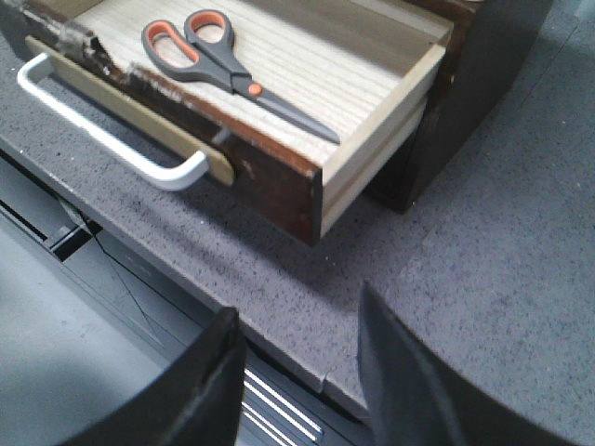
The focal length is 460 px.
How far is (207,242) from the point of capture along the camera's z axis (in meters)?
0.417

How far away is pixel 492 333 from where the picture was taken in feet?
1.220

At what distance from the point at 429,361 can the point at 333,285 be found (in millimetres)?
314

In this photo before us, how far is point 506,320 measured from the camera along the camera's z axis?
37.9cm

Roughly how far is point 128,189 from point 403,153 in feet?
0.867

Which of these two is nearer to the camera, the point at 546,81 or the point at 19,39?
the point at 19,39

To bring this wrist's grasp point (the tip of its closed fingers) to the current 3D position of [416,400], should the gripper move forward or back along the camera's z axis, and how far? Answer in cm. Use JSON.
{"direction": "back", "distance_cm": 4.3}

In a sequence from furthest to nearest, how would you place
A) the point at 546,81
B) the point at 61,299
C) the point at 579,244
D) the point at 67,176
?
1. the point at 61,299
2. the point at 546,81
3. the point at 67,176
4. the point at 579,244

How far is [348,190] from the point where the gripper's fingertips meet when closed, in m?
0.180

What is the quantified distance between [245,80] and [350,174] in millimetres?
134

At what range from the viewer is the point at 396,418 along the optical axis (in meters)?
0.080

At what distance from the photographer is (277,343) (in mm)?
366

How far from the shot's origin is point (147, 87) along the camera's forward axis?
0.275m

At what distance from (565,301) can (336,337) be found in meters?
0.198

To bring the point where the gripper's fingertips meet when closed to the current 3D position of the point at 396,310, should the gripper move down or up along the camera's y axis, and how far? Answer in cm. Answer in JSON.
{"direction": "down", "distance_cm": 5.0}

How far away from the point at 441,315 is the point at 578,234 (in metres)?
0.165

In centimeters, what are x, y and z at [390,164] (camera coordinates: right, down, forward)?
(8.3, -4.1, 40.0)

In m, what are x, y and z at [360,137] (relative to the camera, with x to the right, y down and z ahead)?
(0.038, -0.042, 0.262)

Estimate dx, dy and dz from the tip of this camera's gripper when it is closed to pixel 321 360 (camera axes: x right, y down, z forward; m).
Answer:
(0.018, 0.084, 0.241)

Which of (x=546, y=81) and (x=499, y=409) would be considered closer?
(x=499, y=409)

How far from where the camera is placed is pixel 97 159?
0.472 metres

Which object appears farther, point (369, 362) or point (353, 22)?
point (353, 22)

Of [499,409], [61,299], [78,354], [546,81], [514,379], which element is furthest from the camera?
[61,299]

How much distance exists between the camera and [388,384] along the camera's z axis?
0.085m

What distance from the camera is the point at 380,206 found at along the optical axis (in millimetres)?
443

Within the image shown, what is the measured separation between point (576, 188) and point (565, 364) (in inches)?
7.50

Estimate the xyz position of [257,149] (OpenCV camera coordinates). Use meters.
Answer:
(-0.019, -0.033, 0.242)
